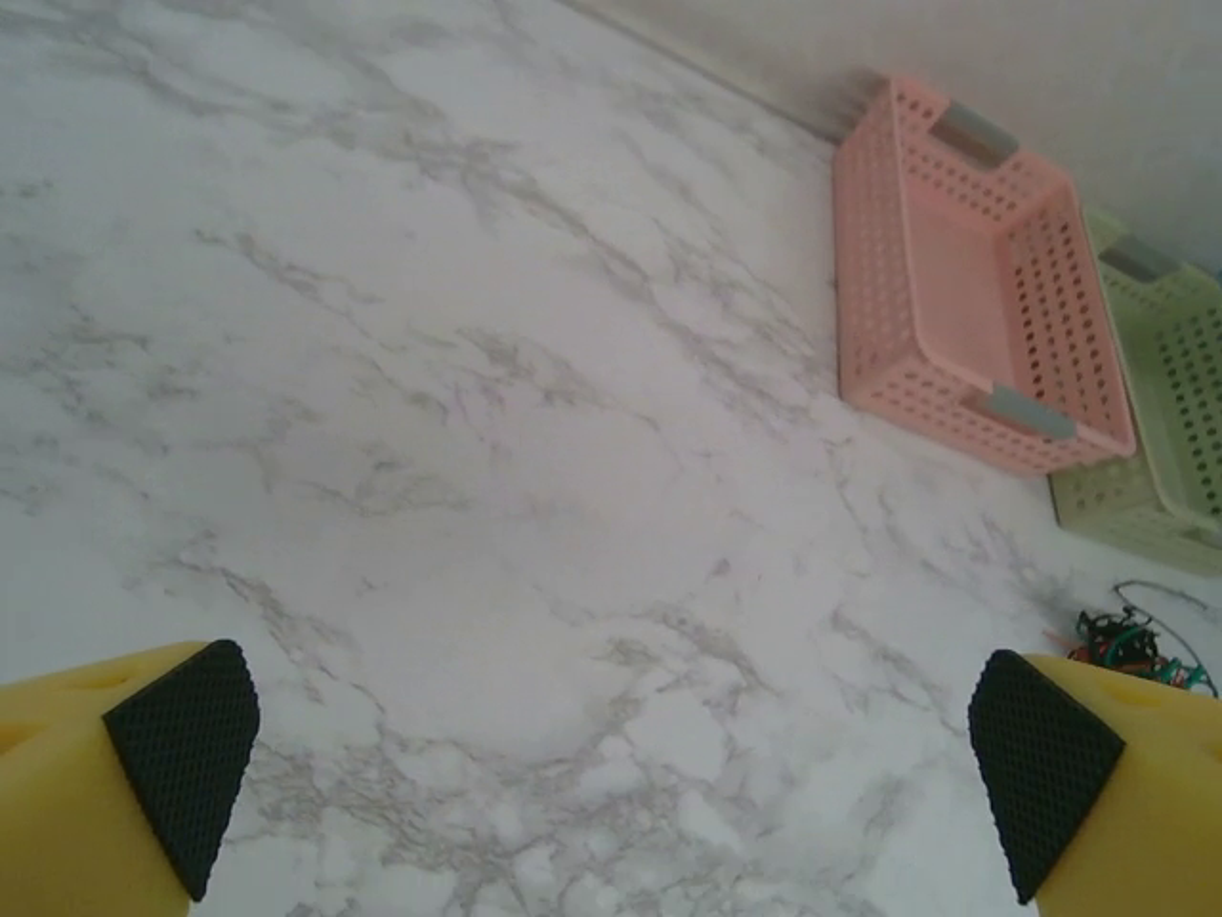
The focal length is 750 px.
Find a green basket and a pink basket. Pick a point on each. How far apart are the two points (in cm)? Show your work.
Green basket: pixel (1152, 505), depth ≈ 53.4 cm
Pink basket: pixel (978, 344), depth ≈ 63.1 cm
Difference in the image plane ≈ 15.2 cm
Depth difference = 63.1 - 53.4 = 9.7 cm
Distance = sqrt(difference in the image plane^2 + depth difference^2) = sqrt(15.2^2 + 9.7^2) = 18.0 cm
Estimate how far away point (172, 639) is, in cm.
30.4
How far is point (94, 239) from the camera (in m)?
0.354
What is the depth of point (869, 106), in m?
0.650
